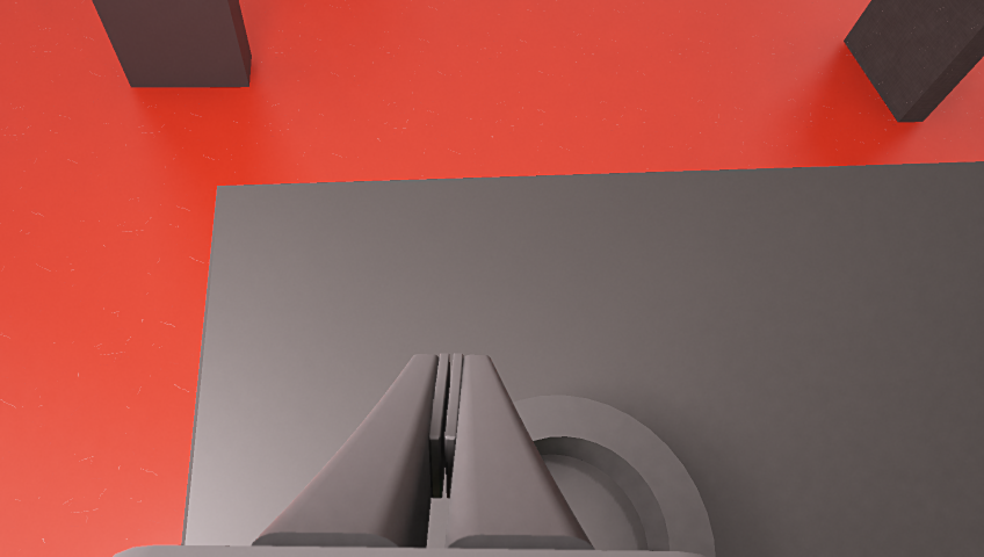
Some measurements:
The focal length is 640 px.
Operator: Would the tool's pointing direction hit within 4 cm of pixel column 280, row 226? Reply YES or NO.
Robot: NO
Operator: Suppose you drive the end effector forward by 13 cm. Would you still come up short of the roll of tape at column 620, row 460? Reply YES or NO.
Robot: NO
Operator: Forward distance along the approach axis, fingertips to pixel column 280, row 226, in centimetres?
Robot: 16.8 cm ahead.
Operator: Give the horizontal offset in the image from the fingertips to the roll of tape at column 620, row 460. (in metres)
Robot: 0.063 m right, roughly.
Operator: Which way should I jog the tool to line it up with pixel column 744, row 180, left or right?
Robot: Pretty sure it's right.
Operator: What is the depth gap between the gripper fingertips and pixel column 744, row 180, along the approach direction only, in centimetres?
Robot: 23.8 cm along the approach axis.
